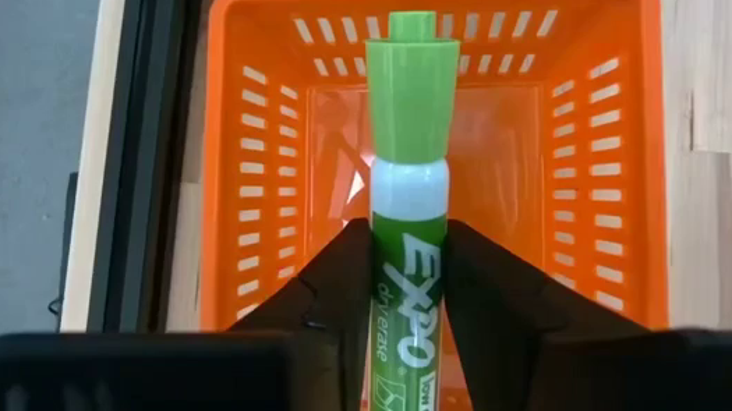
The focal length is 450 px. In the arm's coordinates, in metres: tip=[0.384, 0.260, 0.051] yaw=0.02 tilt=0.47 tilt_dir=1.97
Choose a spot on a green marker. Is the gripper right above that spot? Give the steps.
Green marker: at (414, 119)
Going straight down, the gripper lands at: (409, 243)
Offset right in the picture ≈ 0.004 m
Offset up in the picture ≈ 0.026 m
Picture right, in the arm's axes = (cos(yaw), sin(yaw)) = (cos(0.02), sin(0.02)) = (1.000, 0.020)
Picture up, in the arm's axes = (-sin(yaw), cos(yaw)) = (-0.020, 1.000)
Move = offset right * picture right + offset up * picture up = 0.004 * (1.000, 0.020) + 0.026 * (-0.020, 1.000) = (0.003, 0.026) m
Goal = tip + move = (0.384, 0.260) + (0.003, 0.026) = (0.387, 0.286) m
Length of the move = sqrt(0.003^2 + 0.026^2) = 0.026 m
Lined up (within 0.02 m)? 0.026 >= 0.02, so no
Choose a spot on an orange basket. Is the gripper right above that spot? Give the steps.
Orange basket: at (247, 174)
Going straight down, the gripper lands at: (409, 243)
Offset right in the picture ≈ -0.049 m
Offset up in the picture ≈ 0.018 m
Picture right, in the arm's axes = (cos(yaw), sin(yaw)) = (cos(0.02), sin(0.02)) = (1.000, 0.020)
Picture up, in the arm's axes = (-sin(yaw), cos(yaw)) = (-0.020, 1.000)
Move = offset right * picture right + offset up * picture up = -0.049 * (1.000, 0.020) + 0.018 * (-0.020, 1.000) = (-0.049, 0.017) m
Goal = tip + move = (0.384, 0.260) + (-0.049, 0.017) = (0.335, 0.277) m
Length of the move = sqrt((-0.049)^2 + 0.017^2) = 0.052 m
Lined up (within 0.02 m)? 0.052 >= 0.02, so no
